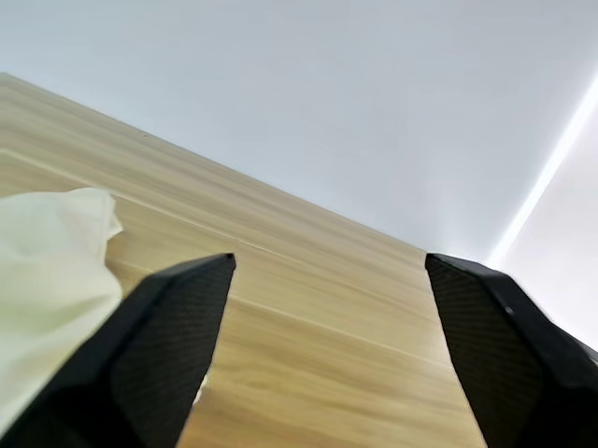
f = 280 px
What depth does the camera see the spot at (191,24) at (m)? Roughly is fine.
0.45 m
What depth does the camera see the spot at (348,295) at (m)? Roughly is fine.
0.34 m
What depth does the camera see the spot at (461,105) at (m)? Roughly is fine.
0.55 m
